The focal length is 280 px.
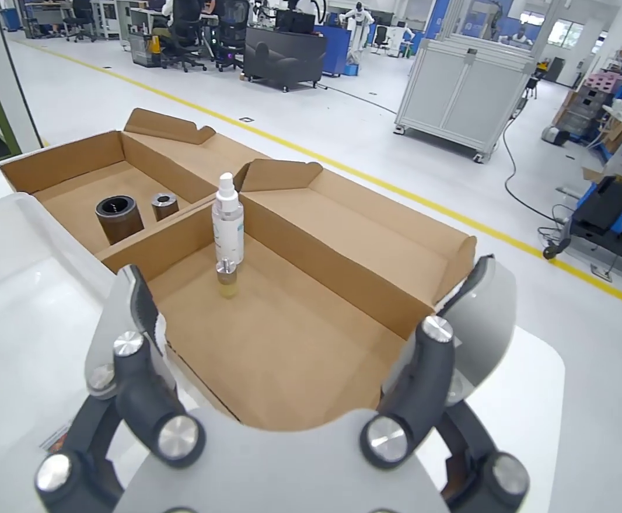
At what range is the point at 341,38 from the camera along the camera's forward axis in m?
4.115

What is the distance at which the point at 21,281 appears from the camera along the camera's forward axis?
33.5 centimetres

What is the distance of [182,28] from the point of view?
11.307 feet

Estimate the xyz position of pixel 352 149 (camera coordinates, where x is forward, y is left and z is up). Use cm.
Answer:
(245.3, -34.9, 94.9)

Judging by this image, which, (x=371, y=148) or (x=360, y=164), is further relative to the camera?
(x=371, y=148)

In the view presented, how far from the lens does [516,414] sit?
321mm

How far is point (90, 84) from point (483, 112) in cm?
404.7

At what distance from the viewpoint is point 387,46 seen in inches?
245.78

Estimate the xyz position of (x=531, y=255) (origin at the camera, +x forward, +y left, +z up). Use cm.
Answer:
(167.4, -131.5, 0.1)

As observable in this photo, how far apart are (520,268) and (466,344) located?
1.853 metres

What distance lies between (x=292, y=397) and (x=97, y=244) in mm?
361

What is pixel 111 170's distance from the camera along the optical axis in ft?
1.758

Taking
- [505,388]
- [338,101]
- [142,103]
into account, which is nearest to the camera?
[505,388]

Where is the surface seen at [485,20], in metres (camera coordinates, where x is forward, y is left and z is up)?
(2.433, -1.634, 2.204)

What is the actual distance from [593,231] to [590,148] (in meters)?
3.332

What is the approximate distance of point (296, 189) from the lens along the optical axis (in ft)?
1.801

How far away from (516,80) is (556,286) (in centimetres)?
186.2

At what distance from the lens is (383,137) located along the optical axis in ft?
9.350

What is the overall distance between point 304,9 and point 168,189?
4066 millimetres

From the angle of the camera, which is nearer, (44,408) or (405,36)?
(44,408)

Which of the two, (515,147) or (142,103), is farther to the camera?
(515,147)

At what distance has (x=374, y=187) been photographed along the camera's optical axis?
77.82 inches

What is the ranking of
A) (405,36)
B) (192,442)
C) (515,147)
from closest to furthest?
(192,442) → (515,147) → (405,36)
